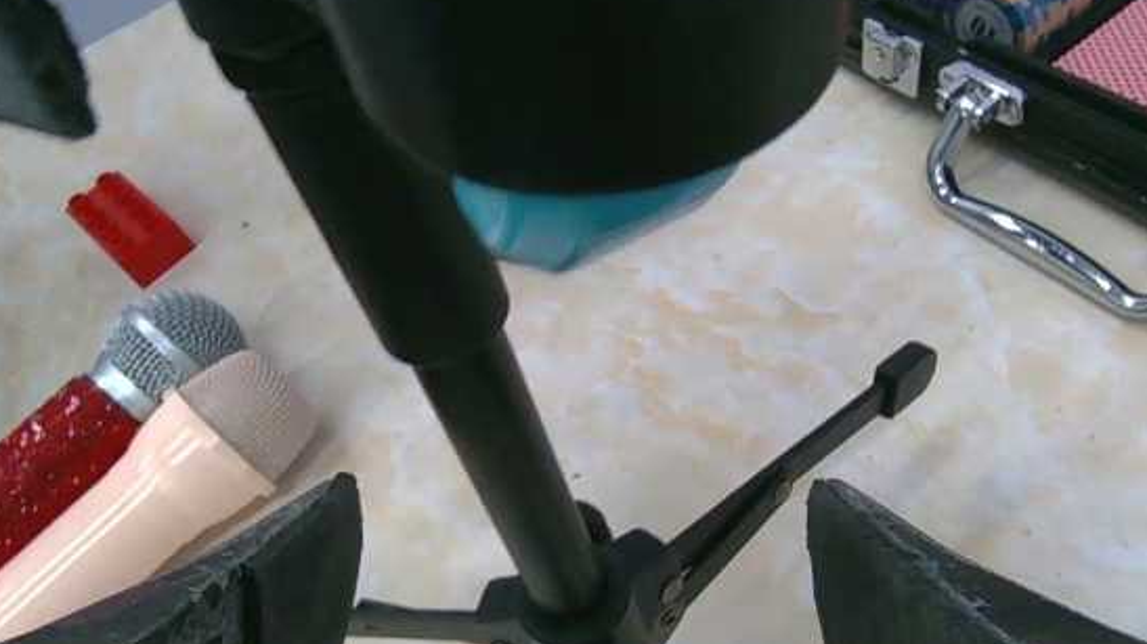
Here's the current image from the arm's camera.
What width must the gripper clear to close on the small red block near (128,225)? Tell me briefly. 1.2 inches, roughly.
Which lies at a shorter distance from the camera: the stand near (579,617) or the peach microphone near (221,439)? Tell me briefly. It's the stand.
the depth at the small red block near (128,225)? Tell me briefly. Somewhere near 16.3 inches.
